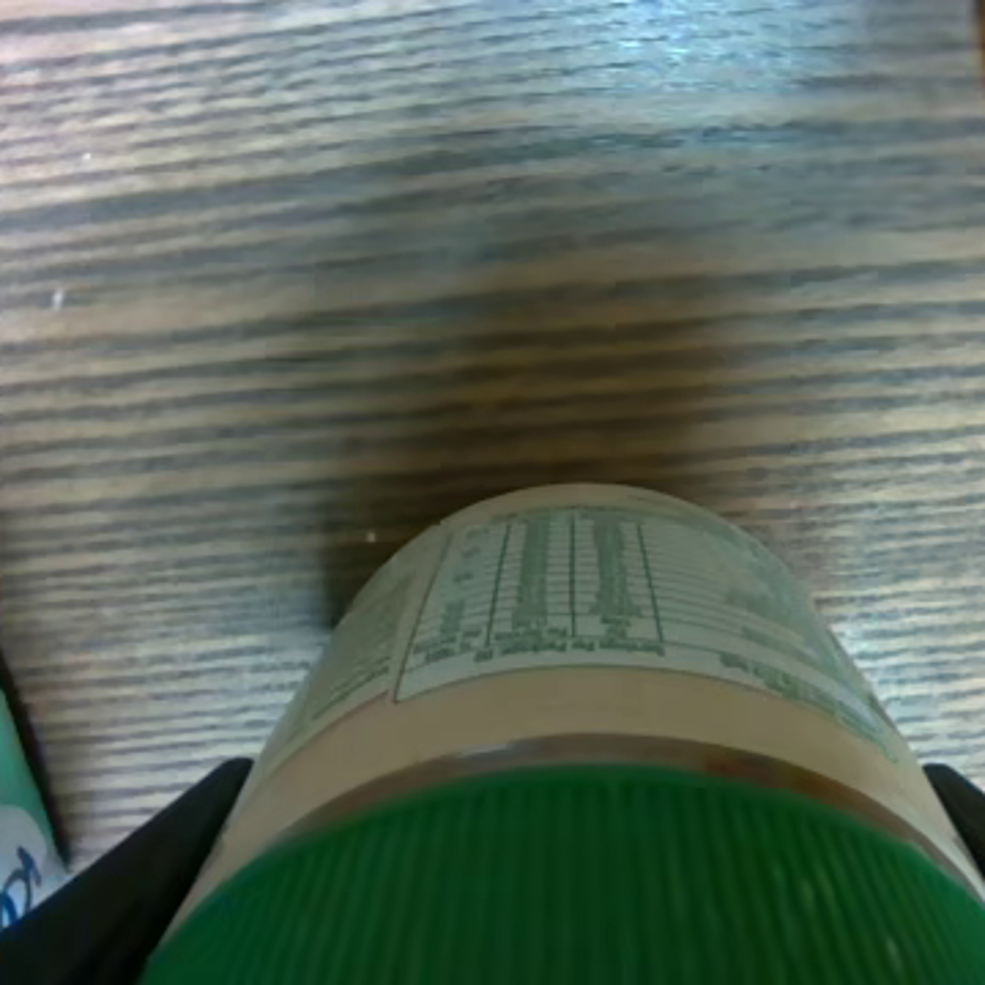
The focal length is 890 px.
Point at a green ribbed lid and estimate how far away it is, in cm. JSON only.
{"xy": [565, 874], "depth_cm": 5.2}
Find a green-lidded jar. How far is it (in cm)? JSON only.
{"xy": [589, 789], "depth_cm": 5.7}
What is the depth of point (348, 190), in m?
0.101
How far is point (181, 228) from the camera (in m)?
0.102
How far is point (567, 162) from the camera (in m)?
0.101
